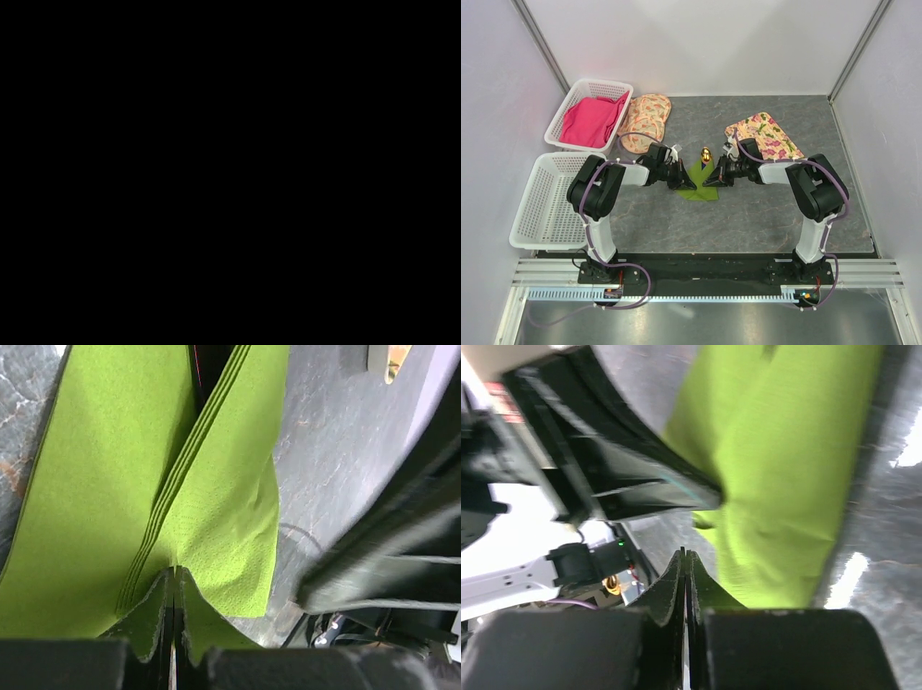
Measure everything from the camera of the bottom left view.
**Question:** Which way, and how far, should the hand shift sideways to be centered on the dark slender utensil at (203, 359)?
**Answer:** It's 1.0 centimeters to the right.

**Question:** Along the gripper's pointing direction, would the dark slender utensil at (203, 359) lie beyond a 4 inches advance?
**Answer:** No.

